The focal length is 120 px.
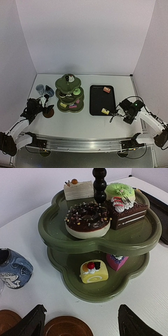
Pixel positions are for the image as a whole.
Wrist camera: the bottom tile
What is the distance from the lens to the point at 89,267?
23.2cm

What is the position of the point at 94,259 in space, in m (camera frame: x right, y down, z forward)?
(0.028, 0.018, 0.307)

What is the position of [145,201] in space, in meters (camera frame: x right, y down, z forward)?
(0.133, -0.108, 0.217)

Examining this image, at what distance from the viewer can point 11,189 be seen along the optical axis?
37.4cm

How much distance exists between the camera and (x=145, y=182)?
0.643 metres

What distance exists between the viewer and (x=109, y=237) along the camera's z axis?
0.172 metres

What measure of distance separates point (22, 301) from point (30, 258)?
129mm

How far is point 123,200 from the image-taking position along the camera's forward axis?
0.168 metres

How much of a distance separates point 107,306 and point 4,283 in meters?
0.276

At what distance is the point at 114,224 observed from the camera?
176 mm

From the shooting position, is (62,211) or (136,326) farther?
(62,211)

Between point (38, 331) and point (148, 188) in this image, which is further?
point (148, 188)

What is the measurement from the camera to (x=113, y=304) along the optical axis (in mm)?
240

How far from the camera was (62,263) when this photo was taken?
0.997ft

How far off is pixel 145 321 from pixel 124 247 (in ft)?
0.622

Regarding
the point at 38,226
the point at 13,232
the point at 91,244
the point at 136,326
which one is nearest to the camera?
the point at 136,326

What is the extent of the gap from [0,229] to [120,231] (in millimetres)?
484

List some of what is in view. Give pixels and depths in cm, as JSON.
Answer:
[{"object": "saucer", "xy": [66, 327], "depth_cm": 20.8}]
